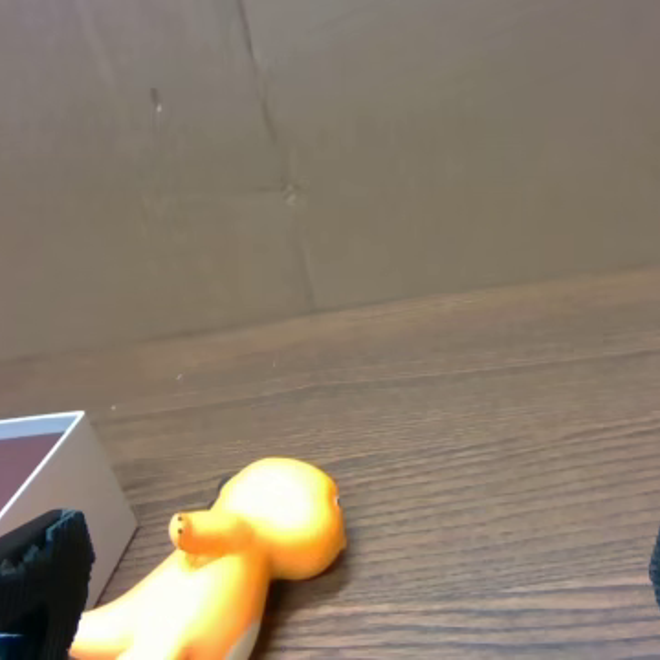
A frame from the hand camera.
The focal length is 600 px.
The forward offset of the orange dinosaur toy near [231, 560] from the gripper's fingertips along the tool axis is 13.0 cm.
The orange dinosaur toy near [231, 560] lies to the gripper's left.
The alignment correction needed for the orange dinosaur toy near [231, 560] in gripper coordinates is 6.1 cm left and 13.8 cm down.
